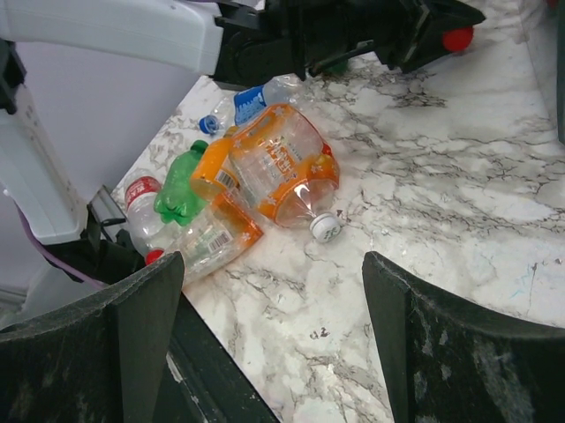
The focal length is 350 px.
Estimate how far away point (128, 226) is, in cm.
58.3
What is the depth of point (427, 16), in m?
0.336
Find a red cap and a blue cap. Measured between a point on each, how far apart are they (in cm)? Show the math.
Red cap: at (457, 40), depth ≈ 39.3 cm
Blue cap: at (208, 123), depth ≈ 60.6 cm
Offset in the image plane ≈ 33.5 cm
Depth offset = 60.6 - 39.3 = 21.3 cm
Straight-line distance = √(offset in the image plane² + depth offset²) = √(33.5² + 21.3²) = 39.7 cm
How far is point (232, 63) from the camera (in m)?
0.328
